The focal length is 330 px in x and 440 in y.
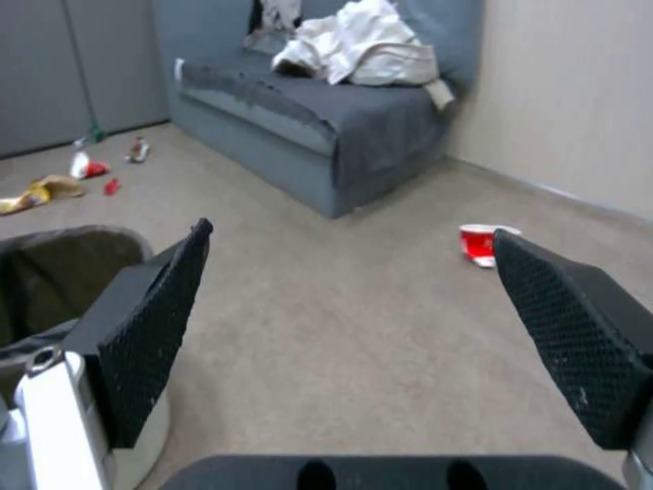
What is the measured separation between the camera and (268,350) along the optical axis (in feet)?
2.33

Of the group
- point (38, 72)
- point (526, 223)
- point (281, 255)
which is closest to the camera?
point (281, 255)

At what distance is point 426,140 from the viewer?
1.28m

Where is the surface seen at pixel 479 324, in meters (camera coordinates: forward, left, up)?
(0.754, -0.344, -0.133)

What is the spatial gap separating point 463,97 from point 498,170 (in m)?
0.28

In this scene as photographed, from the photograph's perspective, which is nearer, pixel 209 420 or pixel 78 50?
pixel 209 420

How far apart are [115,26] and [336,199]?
56.06 inches

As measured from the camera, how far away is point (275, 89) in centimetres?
113.3

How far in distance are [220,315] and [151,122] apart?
1.49m

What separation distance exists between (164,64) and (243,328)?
1.49 m

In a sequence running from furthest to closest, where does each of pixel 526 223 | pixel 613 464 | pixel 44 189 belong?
1. pixel 44 189
2. pixel 526 223
3. pixel 613 464

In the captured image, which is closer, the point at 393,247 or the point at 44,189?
the point at 393,247

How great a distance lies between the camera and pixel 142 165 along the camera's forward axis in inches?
58.45

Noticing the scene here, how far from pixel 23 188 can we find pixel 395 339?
151.2cm

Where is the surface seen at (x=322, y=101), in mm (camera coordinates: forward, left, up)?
(1052, 20, 346)

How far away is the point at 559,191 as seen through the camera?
1267mm

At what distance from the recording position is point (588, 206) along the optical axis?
1.20 meters

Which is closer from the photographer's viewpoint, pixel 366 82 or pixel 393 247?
pixel 393 247

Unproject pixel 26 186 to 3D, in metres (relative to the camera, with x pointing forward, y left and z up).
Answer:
(1.326, 1.221, 0.187)

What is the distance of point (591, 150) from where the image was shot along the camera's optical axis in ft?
3.83

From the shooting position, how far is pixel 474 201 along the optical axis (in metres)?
1.23

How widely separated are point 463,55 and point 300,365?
111.1 cm

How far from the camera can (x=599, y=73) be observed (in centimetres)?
109.8
